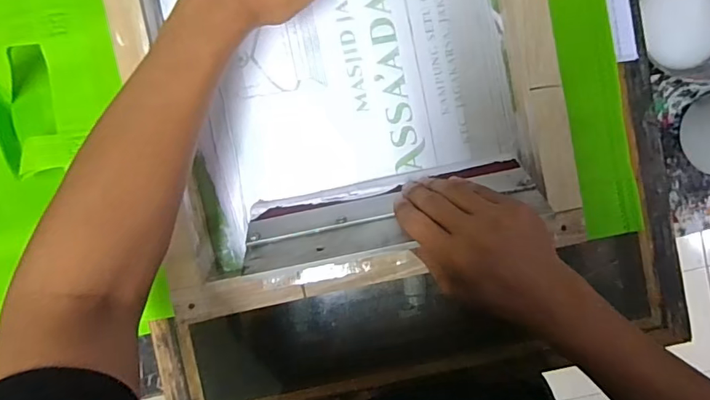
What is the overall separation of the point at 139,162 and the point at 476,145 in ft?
0.906

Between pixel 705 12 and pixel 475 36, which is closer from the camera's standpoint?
pixel 475 36

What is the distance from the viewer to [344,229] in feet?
1.277

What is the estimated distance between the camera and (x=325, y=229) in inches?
15.55

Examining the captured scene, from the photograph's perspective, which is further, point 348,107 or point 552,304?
point 348,107

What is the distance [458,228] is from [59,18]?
39.6 centimetres

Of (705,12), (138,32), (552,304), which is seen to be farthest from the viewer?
(705,12)

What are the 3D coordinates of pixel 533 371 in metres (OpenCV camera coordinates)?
(0.168, 0.161, 0.442)

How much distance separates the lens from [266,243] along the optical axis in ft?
1.292

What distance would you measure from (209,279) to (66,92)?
0.212 m

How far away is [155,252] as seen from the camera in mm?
335

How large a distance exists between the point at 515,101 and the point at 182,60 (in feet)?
0.917

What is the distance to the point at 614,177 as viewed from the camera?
43.5cm

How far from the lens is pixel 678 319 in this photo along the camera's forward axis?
440 mm

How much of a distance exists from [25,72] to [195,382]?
0.374 m

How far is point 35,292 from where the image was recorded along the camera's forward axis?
28.1cm

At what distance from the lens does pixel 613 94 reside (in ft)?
1.414

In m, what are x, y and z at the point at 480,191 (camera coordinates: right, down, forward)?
(0.095, -0.007, 0.359)

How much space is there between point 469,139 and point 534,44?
0.097m

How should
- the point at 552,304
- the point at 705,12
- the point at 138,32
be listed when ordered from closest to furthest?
the point at 552,304 → the point at 138,32 → the point at 705,12

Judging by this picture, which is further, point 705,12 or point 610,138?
point 705,12

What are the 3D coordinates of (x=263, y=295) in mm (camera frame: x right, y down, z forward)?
(-77, 81, 418)

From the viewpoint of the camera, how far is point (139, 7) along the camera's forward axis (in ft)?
1.351
